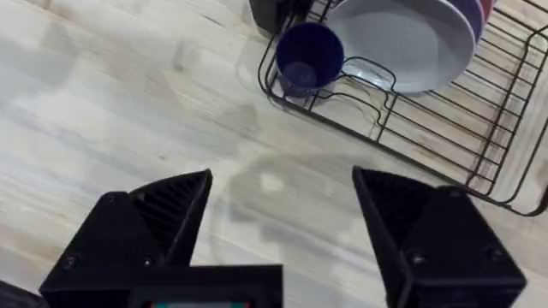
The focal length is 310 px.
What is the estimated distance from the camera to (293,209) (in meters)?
0.461

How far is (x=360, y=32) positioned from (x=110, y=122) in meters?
0.361

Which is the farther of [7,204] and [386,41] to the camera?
[7,204]

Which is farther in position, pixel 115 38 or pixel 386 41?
pixel 115 38

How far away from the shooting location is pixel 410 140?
1.562 feet

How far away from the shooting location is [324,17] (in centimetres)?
46.5

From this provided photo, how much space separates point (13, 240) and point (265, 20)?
0.452 meters

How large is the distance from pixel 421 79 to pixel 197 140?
32.4 cm

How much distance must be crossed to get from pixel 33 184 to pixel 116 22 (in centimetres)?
25.3

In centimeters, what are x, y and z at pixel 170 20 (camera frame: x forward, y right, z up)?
(45.0, -15.4, 18.6)

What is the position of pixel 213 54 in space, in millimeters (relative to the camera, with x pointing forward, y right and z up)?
(454, -93, 138)

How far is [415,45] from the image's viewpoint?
38.8 centimetres

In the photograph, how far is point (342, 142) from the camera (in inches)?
18.47

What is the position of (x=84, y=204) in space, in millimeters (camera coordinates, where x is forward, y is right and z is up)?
(436, -270, -76)

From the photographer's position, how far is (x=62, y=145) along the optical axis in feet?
1.423

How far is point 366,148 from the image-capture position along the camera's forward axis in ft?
1.550

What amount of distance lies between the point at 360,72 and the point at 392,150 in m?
0.124

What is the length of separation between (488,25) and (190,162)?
0.507 metres

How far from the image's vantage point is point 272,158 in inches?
18.09

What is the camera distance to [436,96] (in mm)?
482

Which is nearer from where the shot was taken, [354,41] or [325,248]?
[354,41]
